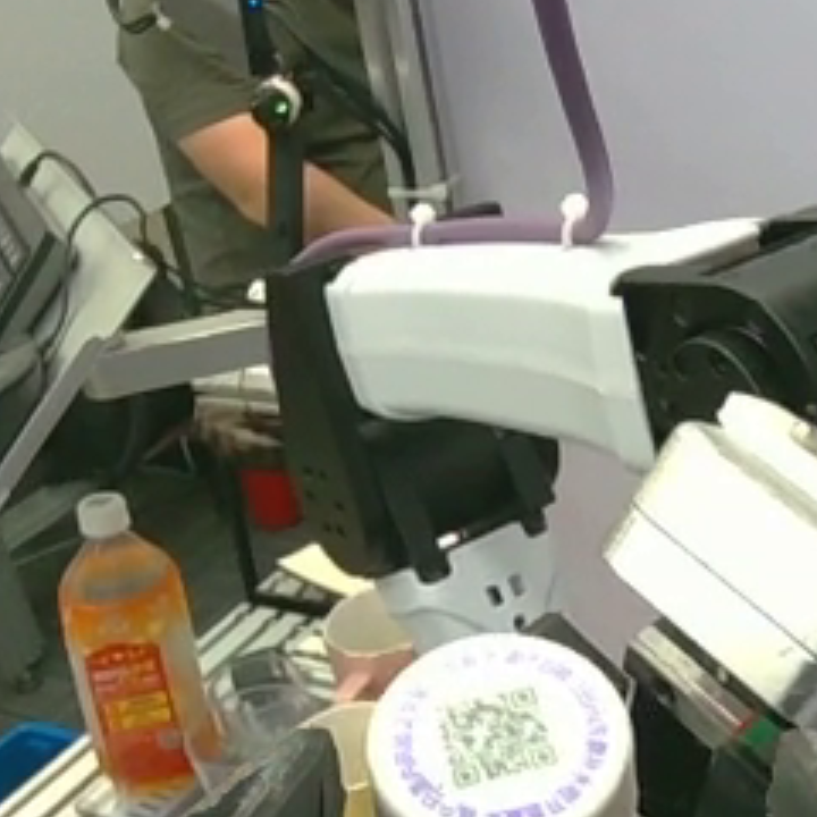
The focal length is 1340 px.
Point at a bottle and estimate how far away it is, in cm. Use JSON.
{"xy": [120, 600], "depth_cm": 85.1}
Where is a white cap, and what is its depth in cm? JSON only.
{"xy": [498, 743], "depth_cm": 14.3}
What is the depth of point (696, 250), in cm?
32.7
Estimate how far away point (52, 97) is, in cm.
241.8
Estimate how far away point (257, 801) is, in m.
0.116
